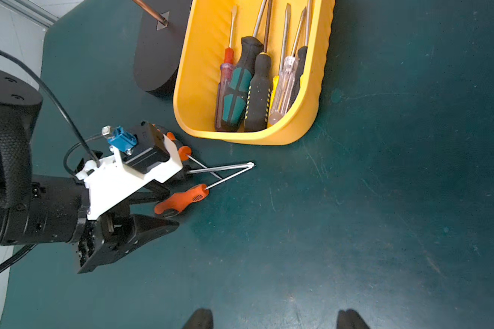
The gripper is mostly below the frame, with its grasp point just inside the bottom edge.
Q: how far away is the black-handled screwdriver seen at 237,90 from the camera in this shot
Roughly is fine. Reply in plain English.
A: The range from the camera to the black-handled screwdriver seen at 237,90 is 12 inches.
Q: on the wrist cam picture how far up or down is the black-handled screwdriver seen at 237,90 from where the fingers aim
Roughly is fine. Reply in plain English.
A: In the wrist view, the vertical jog that puts the tool tip in line with the black-handled screwdriver seen at 237,90 is 2 inches up.
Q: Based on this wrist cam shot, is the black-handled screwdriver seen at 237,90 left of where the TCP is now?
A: yes
